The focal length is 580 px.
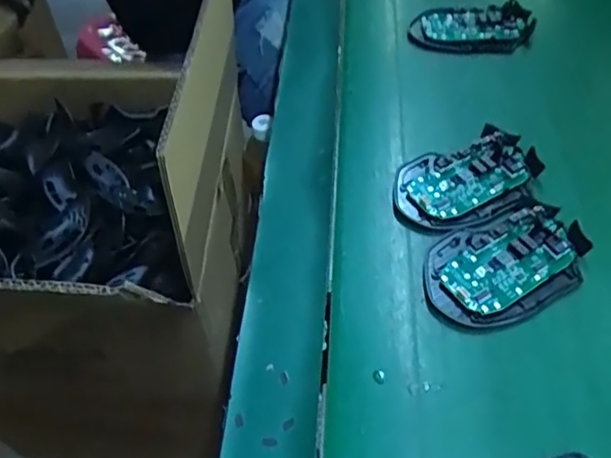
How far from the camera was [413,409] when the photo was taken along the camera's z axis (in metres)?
0.325

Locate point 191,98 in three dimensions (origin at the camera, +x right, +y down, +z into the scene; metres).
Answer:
(-0.090, -0.103, 0.459)

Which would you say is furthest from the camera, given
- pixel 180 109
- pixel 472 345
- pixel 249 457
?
pixel 180 109

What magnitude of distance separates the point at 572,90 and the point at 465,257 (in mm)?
252

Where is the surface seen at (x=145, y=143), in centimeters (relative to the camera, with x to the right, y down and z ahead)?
(-19.9, -10.6, 72.3)

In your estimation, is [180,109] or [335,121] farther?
[335,121]

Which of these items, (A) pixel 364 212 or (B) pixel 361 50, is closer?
(A) pixel 364 212

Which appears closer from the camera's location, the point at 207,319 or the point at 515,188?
the point at 515,188

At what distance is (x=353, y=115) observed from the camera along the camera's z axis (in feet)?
1.624

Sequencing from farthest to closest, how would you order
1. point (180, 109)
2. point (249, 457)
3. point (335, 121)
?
point (335, 121), point (180, 109), point (249, 457)

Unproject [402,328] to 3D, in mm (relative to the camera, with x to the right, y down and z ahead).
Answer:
(60, 61, 356)

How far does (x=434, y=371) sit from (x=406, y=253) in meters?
0.084

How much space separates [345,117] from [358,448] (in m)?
0.276

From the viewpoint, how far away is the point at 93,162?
71.1 centimetres

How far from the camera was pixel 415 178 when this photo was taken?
42.9cm

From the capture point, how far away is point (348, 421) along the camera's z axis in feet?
1.061

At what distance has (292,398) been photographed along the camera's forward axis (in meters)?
0.329

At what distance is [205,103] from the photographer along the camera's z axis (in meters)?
0.507

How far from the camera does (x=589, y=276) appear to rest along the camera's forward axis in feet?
1.255

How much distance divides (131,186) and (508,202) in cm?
43.1

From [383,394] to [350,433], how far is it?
0.096ft

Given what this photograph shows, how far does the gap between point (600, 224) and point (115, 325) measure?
0.415 metres

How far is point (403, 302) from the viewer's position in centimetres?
36.5
